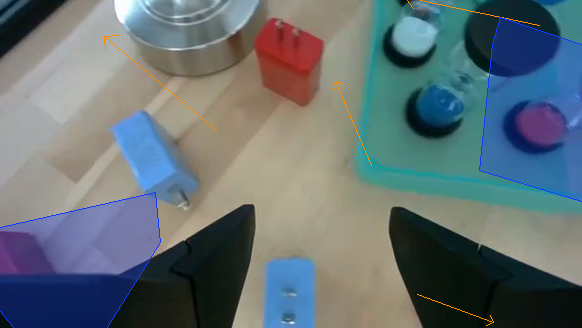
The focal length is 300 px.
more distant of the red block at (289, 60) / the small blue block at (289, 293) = red block
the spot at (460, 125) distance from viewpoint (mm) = 245
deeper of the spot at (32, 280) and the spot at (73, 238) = spot at (73, 238)
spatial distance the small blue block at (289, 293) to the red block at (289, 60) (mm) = 149
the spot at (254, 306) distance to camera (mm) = 211
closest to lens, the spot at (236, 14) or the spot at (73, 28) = spot at (236, 14)
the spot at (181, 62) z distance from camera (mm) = 245
